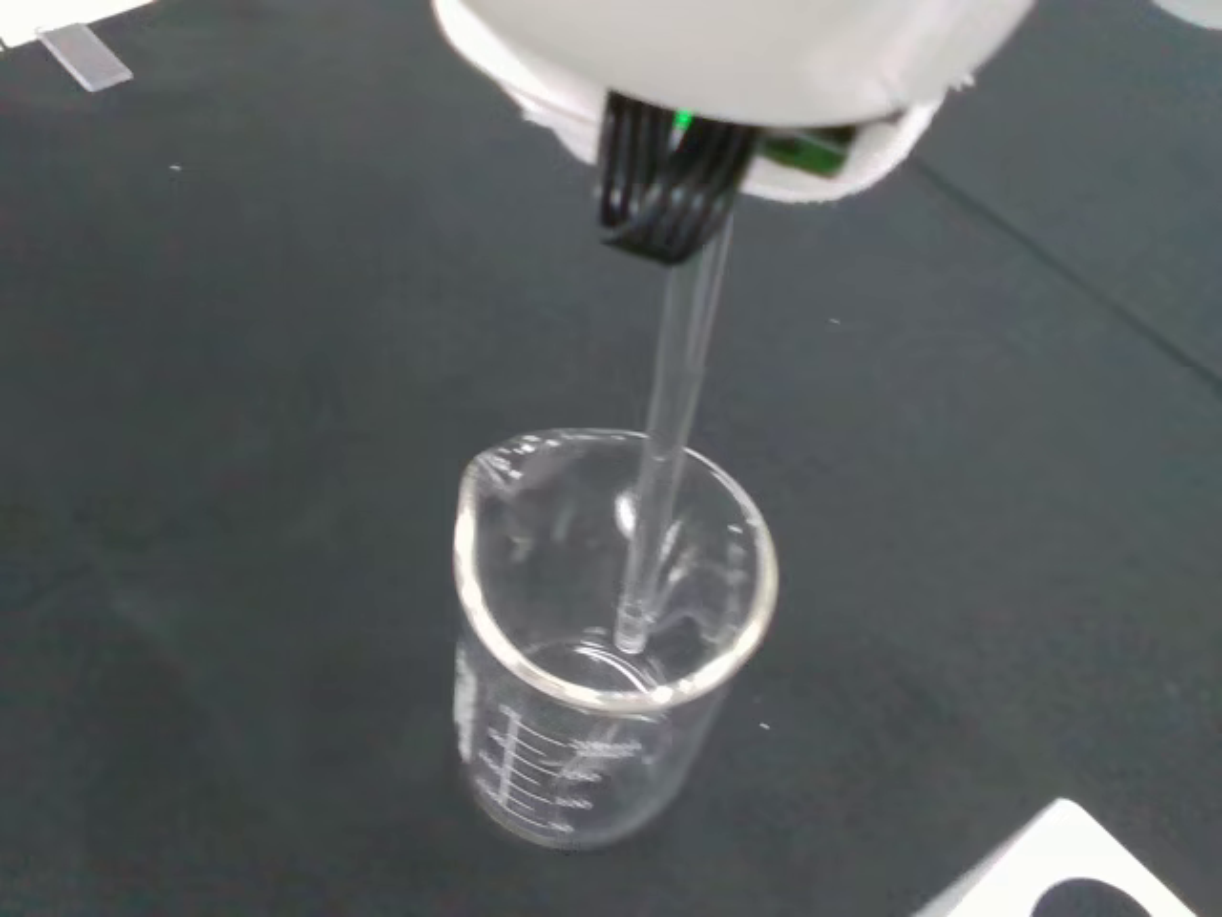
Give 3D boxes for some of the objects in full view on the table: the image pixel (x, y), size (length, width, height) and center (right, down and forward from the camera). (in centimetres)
clear glass beaker: [568, 738]; [6.7, 6.6, 9.6]; [-0.5, 4.9, 28.4] cm

